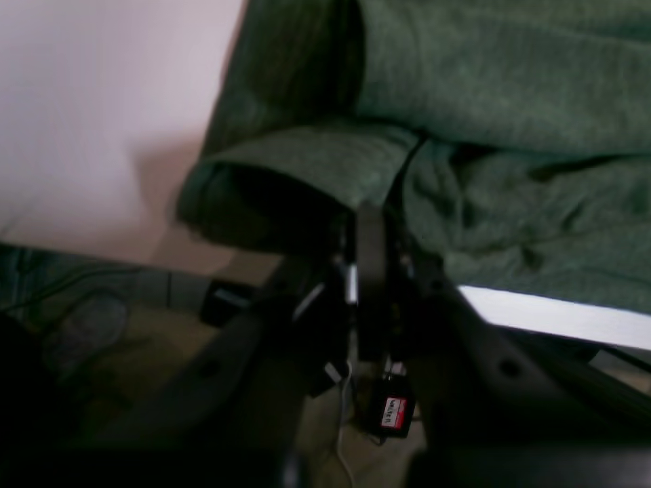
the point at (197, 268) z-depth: 5.1 inches
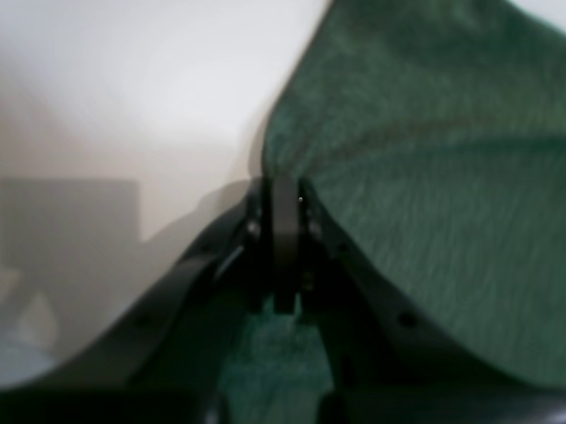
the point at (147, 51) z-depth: 4.7 inches
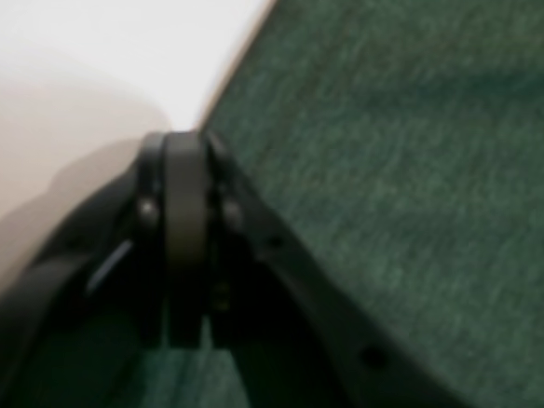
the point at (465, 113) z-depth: 5.7 inches
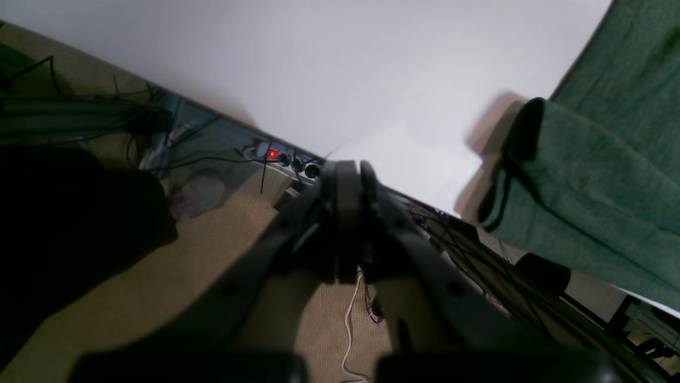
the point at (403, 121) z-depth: 6.1 inches
